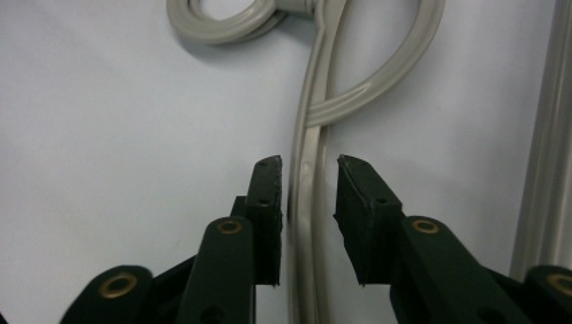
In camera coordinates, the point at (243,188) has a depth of 13 centimeters.
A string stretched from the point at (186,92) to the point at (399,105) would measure 10 centimeters.
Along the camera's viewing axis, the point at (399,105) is 13 centimeters out.
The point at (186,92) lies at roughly 15 centimeters from the camera.
